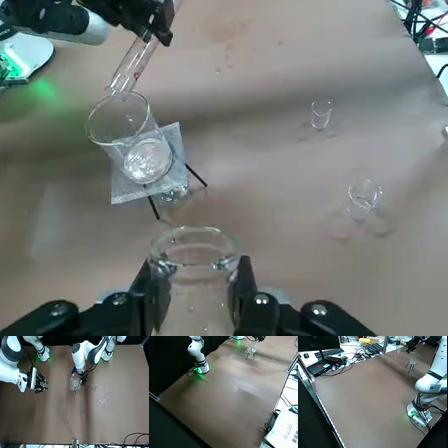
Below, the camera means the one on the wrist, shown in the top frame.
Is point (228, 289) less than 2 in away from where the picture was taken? No
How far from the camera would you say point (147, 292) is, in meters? Approximately 0.117 m
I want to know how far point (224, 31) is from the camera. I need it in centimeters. Approximately 85.8 cm
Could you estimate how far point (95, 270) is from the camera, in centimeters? Approximately 60.1 cm
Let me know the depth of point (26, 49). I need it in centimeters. Approximately 86.7 cm
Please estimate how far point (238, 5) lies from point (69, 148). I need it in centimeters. Approximately 59.4 cm
